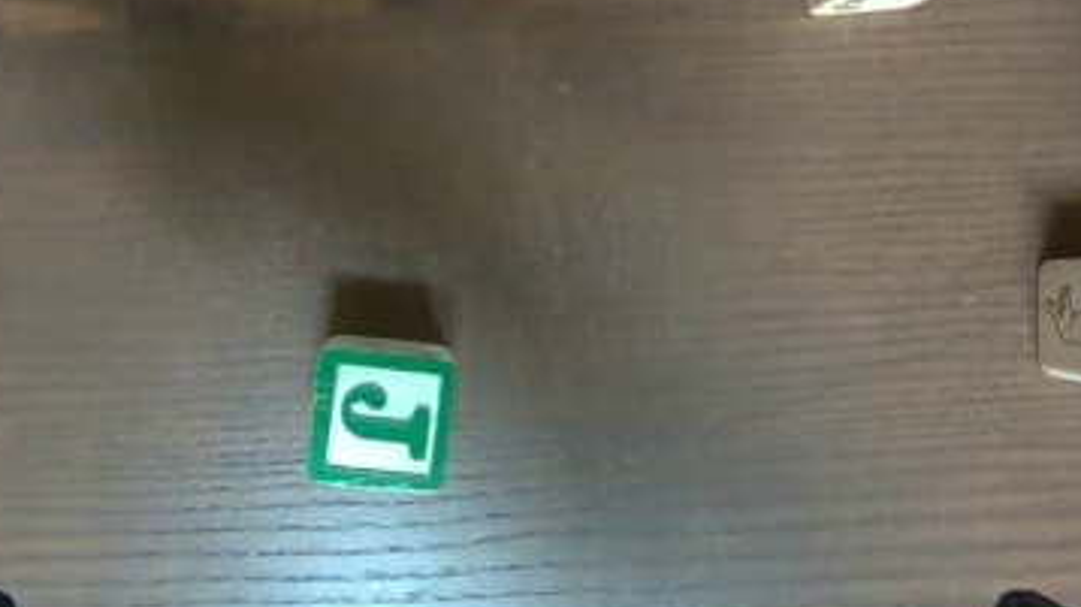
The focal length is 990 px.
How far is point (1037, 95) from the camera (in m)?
0.253
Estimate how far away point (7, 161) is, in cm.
23.1
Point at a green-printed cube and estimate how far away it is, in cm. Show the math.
Pixel: (381, 409)
Edge pixels: (376, 489), (390, 341)
Span in the image = sqrt((390 - 376)**2 + (489 - 341)**2) = 149 px
True span ~ 3.2 cm
Distance = focal length * true span / span in the image = 990 * 3.2 / 149 = 21.3 cm
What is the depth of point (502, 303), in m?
0.243
